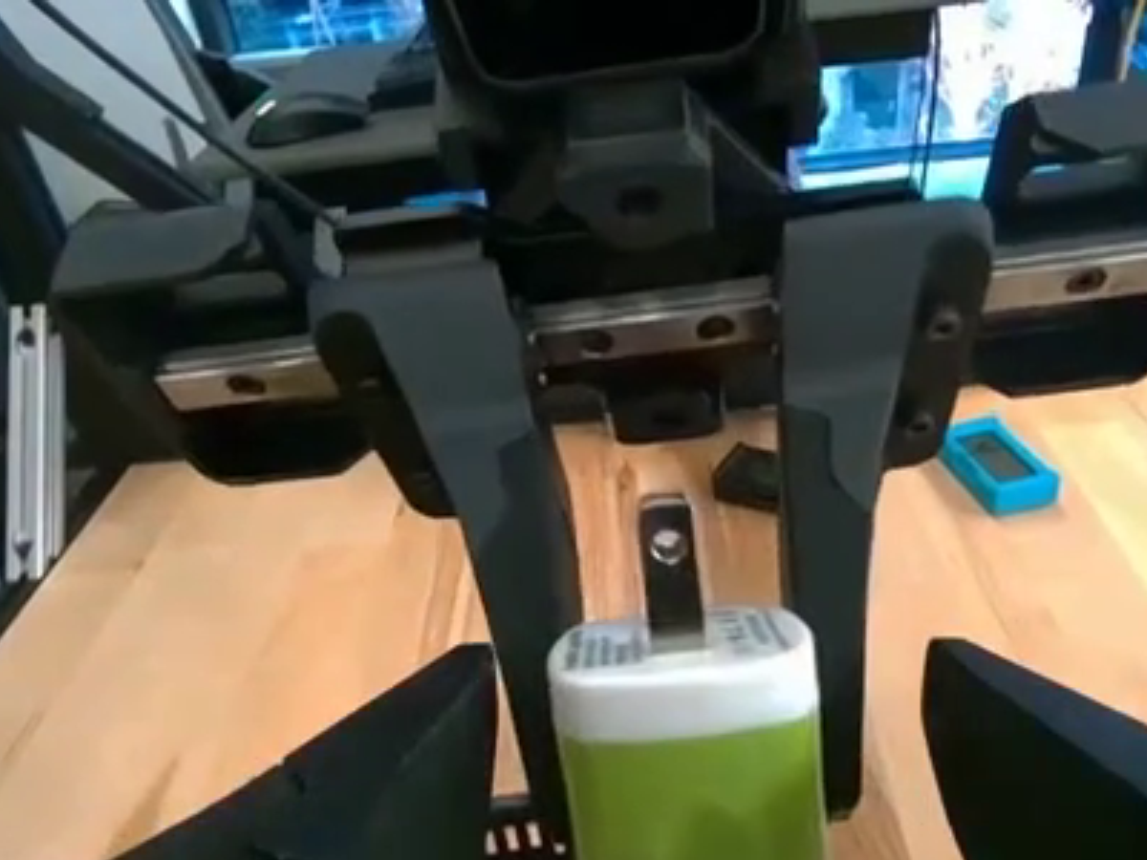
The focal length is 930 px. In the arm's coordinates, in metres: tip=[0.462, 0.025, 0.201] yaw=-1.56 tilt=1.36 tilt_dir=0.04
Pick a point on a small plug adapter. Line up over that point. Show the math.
Small plug adapter: at (683, 789)
Spot straight below the gripper: (730, 674)
Gap right in the image ≈ -0.006 m
Gap up in the image ≈ -0.021 m
Image right, in the arm's axes = (cos(yaw), sin(yaw)) = (cos(-1.56), sin(-1.56)) = (0.011, -1.000)
Image up, in the arm's axes = (-sin(yaw), cos(yaw)) = (1.000, 0.011)
Move = gap right × image right + gap up × image up = -0.006 × (0.011, -1.000) + (-0.021) × (1.000, 0.011) = (-0.021, 0.006) m
New position = tip + move = (0.462, 0.025) + (-0.021, 0.006) = (0.441, 0.031) m
Length of the move = √((-0.021)² + 0.006²) = 0.022 m
Lined up before moving (within 0.02 m)? 0.022 ≥ 0.02, so no
